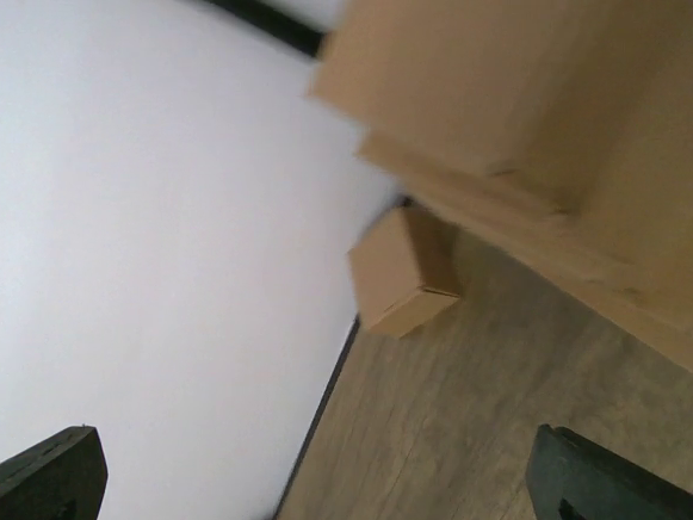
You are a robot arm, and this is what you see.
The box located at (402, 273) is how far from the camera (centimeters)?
50.2 centimeters.
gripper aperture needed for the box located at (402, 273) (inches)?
4.5 inches.
